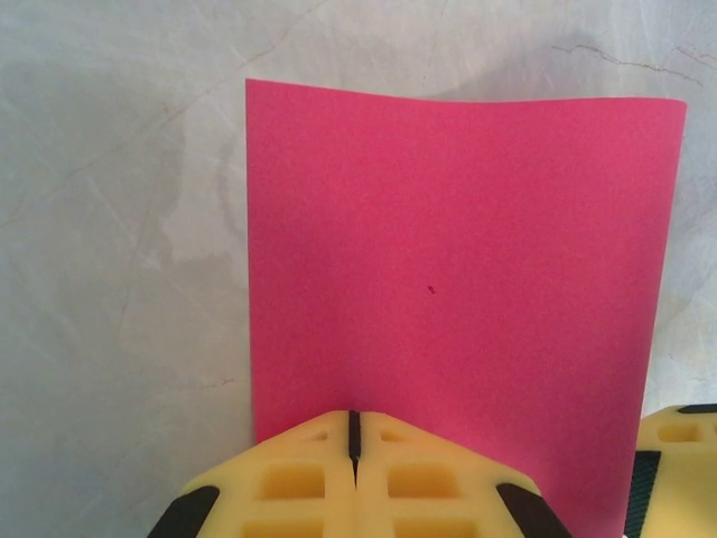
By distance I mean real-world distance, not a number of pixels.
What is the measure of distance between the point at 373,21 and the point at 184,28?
0.033m

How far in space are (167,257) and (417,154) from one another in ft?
0.165

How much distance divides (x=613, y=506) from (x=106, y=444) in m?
0.135

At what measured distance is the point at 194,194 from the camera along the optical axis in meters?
0.069

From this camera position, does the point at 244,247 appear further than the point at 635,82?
No

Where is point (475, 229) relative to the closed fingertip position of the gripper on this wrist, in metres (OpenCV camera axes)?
(0.026, -0.044, 0.004)

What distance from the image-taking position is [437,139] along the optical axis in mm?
89

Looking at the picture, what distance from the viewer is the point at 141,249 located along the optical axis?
2.62 inches

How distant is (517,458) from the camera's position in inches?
4.59

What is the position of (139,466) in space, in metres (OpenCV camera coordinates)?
(-0.036, 0.033, 0.074)

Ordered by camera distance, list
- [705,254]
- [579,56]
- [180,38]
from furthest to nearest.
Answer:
[705,254] → [579,56] → [180,38]

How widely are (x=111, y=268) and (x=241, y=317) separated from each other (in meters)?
0.022

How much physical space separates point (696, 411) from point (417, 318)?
3.79 inches

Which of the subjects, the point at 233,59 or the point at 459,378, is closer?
the point at 233,59

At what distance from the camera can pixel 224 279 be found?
74mm

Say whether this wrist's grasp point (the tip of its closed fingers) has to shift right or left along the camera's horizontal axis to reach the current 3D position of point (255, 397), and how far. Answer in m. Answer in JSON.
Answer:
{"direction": "left", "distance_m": 0.019}

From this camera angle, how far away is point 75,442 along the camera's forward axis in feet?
0.222

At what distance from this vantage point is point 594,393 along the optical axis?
0.396 ft

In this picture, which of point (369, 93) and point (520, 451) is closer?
point (369, 93)

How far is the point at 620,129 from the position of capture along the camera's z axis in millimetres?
110

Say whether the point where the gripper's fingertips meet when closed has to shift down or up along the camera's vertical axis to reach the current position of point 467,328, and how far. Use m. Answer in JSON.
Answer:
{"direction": "up", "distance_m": 0.022}

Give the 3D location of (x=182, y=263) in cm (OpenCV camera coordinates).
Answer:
(-2.7, -0.1, 7.0)

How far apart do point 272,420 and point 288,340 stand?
0.016 metres

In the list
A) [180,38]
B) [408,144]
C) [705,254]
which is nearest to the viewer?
[180,38]

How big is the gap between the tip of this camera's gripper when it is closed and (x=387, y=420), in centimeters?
1.3

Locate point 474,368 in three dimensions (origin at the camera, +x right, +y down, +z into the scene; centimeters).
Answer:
(2.9, 2.3, 10.4)

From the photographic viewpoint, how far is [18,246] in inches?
2.31
